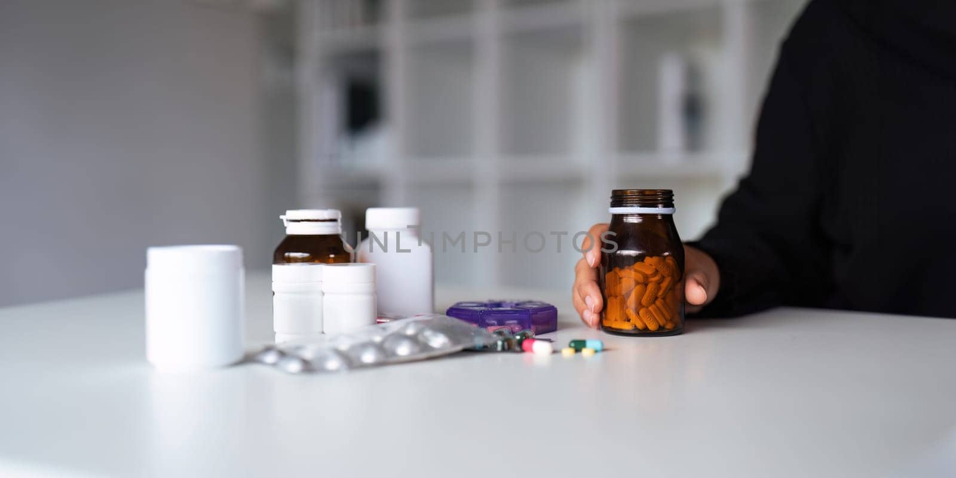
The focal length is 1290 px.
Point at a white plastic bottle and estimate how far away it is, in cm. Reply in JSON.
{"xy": [399, 261], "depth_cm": 96.0}
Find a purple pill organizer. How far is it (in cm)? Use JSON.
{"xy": [508, 315], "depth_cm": 92.5}
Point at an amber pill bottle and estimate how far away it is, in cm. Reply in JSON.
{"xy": [642, 266], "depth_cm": 91.2}
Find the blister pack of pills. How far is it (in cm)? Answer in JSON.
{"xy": [380, 345], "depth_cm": 82.0}
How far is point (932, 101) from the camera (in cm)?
126.8
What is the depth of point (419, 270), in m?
0.965
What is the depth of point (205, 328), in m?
0.807
